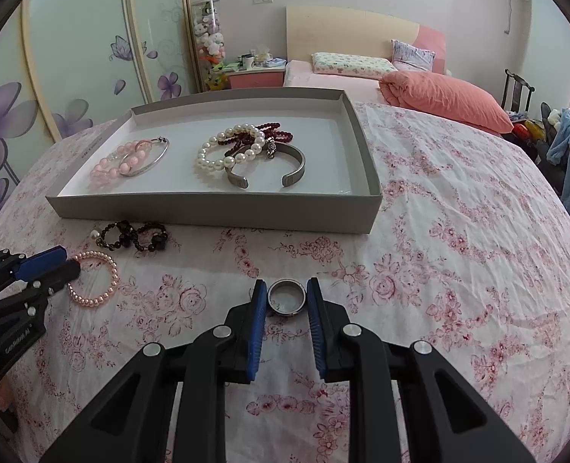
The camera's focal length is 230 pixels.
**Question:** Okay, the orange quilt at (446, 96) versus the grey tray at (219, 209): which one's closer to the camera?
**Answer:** I'd say the grey tray.

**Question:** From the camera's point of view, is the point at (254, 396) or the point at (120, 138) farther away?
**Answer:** I think the point at (120, 138).

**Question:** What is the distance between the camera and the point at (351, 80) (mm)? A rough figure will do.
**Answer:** Roughly 1265 millimetres.

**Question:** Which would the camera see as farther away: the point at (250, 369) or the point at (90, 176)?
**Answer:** Probably the point at (90, 176).

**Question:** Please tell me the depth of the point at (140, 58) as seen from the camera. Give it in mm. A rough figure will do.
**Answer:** Approximately 967 millimetres.

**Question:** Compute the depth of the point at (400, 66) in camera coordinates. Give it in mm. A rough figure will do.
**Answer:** About 1376 millimetres.

